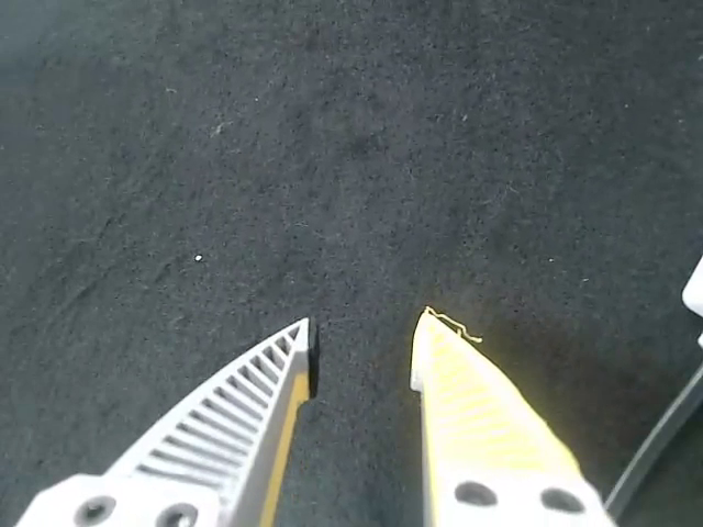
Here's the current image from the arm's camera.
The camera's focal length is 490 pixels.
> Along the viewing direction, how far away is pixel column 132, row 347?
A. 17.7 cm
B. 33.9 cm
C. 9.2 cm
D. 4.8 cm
A
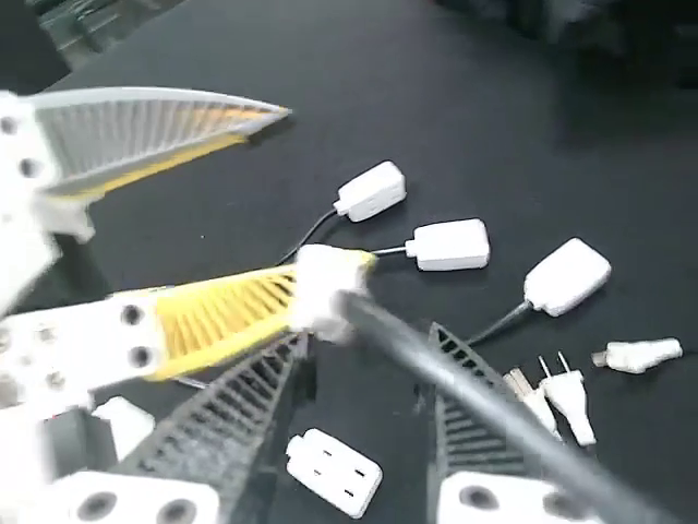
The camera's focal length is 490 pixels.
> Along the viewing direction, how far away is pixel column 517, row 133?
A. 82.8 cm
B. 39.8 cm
B
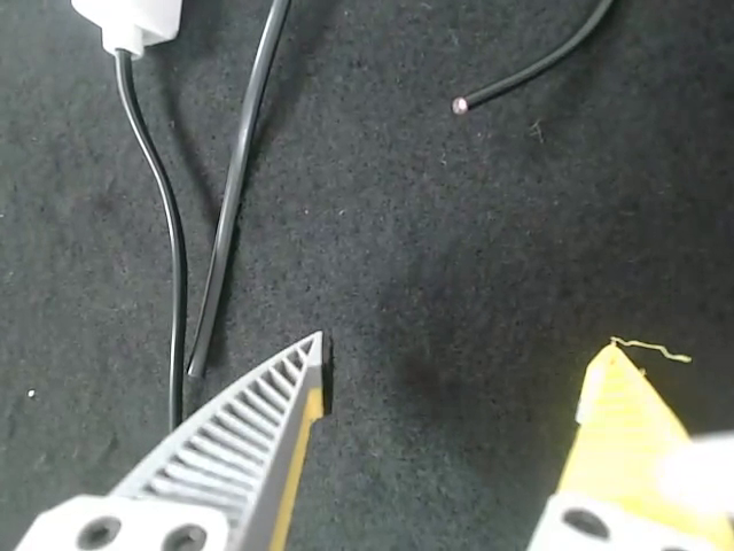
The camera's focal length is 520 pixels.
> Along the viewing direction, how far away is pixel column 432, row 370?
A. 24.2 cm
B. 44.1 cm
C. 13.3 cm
C
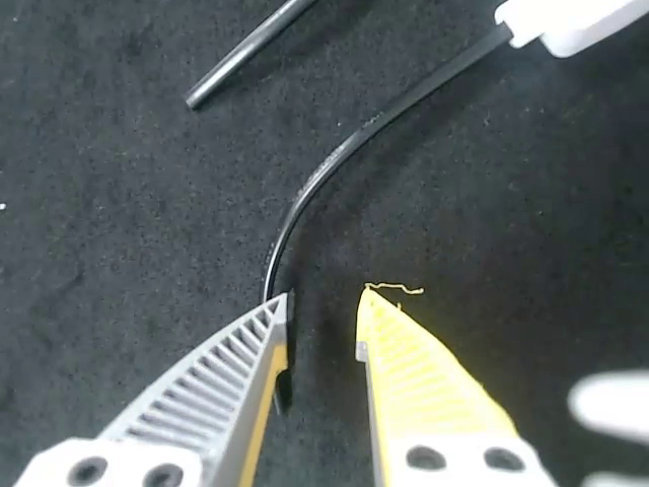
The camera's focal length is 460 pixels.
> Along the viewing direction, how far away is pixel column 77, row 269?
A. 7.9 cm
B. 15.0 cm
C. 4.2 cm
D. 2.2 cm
B
